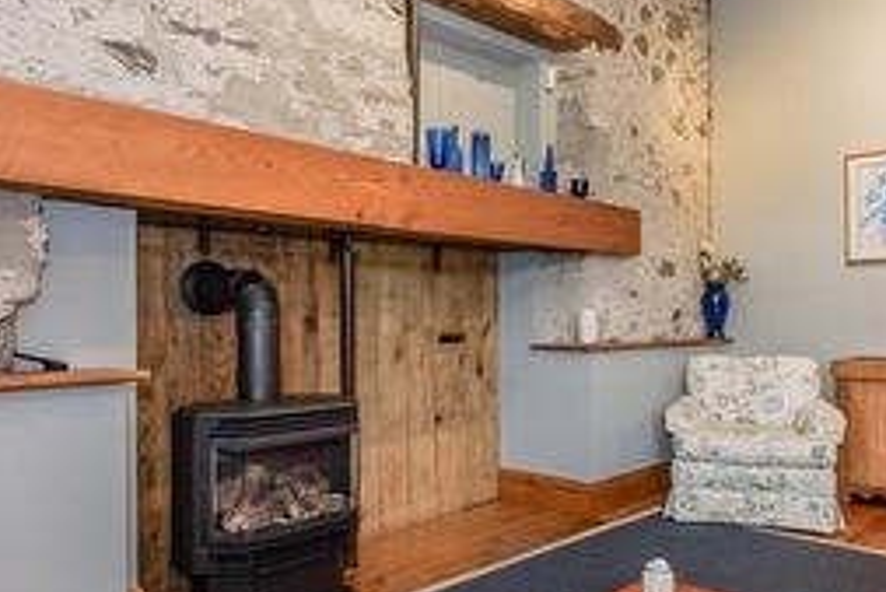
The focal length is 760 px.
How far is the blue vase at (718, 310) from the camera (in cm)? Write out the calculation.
Opposite edges: (716, 281), (716, 339)
True span ≈ 39.1 cm
Span in pixels = 339 - 281 = 58 px
Depth = focal length * true span / span in pixels = 760 * 39.1 / 58 = 512.3 cm
